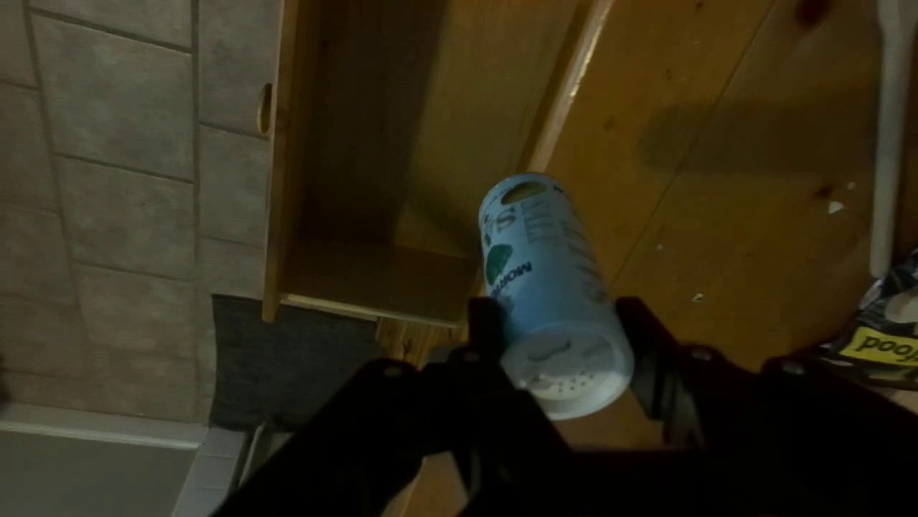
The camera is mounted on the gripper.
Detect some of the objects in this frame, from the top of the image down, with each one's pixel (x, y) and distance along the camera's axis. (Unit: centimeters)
open wooden drawer: [392, 122], 55.6 cm
food packet: [878, 347], 40.9 cm
dark grey mat: [281, 373], 167.6 cm

